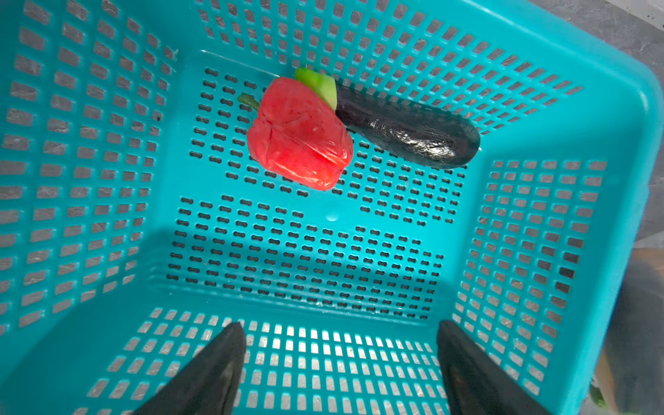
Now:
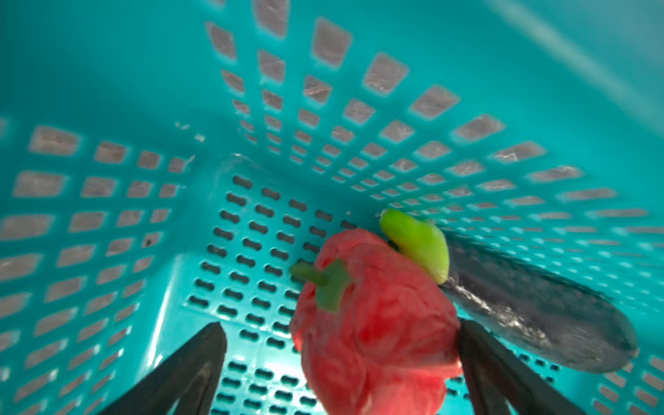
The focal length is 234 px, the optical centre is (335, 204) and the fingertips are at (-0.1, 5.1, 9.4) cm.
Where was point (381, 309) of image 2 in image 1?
[286, 104]
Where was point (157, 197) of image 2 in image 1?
[157, 86]
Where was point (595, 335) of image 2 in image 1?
[440, 130]
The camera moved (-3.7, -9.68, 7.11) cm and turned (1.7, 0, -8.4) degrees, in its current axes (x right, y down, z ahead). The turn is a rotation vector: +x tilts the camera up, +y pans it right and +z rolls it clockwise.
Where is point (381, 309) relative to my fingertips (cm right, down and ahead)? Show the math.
Same point in image 1: (286, 104)
Lens distortion: small, but non-square pixels can throw off triangulation
Depth ≈ 8.1 cm
Right of the camera ≈ 1.6 cm
Down from the camera ≈ 3.4 cm
From the fingertips = (right, down, depth) - fingertips = (1.6, 3.4, 8.1) - (-0.1, 5.1, 9.4) = (1.7, -1.7, -1.3) cm
Between the fingers? no
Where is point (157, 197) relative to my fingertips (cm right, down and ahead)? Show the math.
Same point in image 1: (157, 86)
Lens distortion: small, but non-square pixels can throw off triangulation
Depth ≈ 9.8 cm
Right of the camera = (x - centre x) · depth / focal length = (157 - 335) · 9.8 / 234 = -7.5 cm
Down from the camera = (y - centre y) · depth / focal length = (197 - 204) · 9.8 / 234 = -0.3 cm
From the fingertips = (right, down, depth) - fingertips = (-7.5, -0.3, 9.8) - (-0.1, 5.1, 9.4) = (-7.4, -5.4, 0.4) cm
Between the fingers? no
